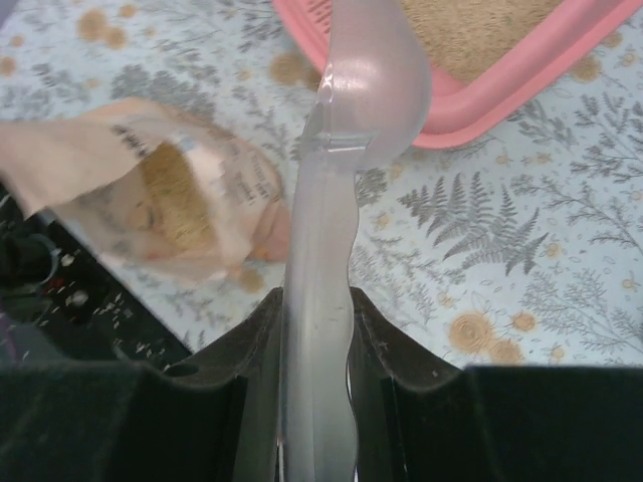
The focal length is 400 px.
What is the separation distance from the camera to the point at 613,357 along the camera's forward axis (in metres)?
0.40

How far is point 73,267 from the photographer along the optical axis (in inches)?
20.21

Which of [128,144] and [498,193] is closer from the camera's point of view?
[128,144]

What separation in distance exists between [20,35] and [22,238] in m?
0.29

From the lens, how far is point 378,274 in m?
0.44

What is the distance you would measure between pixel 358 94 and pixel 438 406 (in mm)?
110

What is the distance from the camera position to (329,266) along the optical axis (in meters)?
0.13

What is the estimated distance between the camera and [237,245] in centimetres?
30.4

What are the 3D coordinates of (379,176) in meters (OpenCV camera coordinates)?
(0.064, -0.078, 0.444)

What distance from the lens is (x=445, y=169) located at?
43.0 centimetres

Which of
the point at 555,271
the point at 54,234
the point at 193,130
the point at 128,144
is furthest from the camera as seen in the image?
the point at 54,234

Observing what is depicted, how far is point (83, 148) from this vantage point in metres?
0.24

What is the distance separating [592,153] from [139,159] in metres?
0.43

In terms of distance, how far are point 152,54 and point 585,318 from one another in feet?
1.94

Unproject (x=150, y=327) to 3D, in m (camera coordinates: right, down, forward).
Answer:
(-0.217, 0.104, 0.497)

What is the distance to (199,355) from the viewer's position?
84mm

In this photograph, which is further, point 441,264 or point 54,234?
point 54,234
